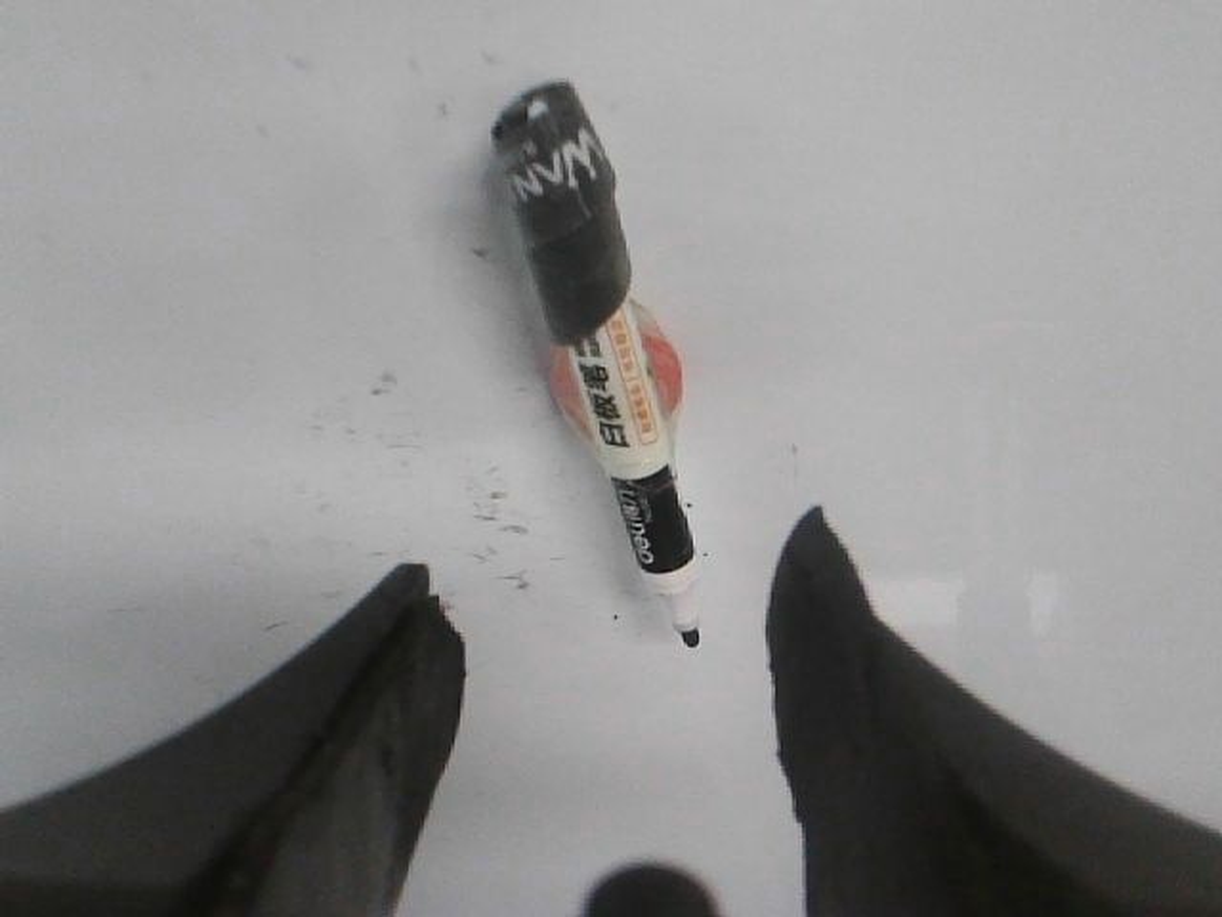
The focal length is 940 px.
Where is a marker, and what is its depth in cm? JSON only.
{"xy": [613, 390], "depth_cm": 19.4}
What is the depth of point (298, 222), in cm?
20.4
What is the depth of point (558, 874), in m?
0.306
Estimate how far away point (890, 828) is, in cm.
8.3
